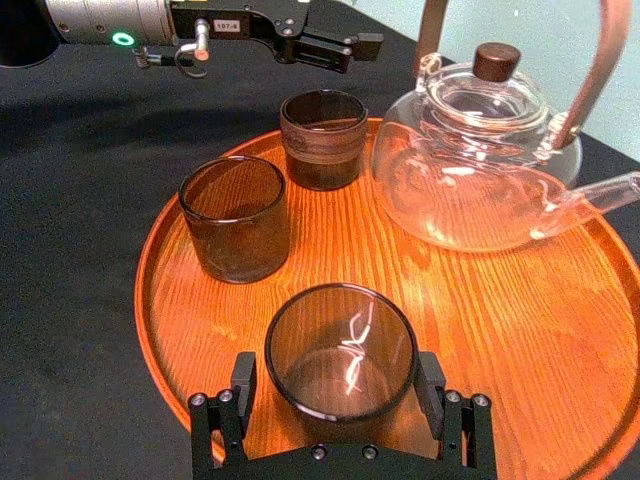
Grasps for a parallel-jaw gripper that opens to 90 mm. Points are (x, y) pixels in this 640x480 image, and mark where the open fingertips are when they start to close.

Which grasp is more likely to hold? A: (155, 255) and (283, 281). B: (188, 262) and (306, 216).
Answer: B

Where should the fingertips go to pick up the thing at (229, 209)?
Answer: [[173, 235], [303, 207]]

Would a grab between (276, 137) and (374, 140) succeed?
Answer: Yes

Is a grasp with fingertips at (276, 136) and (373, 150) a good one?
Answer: Yes

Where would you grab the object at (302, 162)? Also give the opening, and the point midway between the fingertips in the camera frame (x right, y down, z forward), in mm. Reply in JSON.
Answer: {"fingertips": [[271, 141], [376, 139]], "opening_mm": 90, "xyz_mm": [1, -90, 336]}

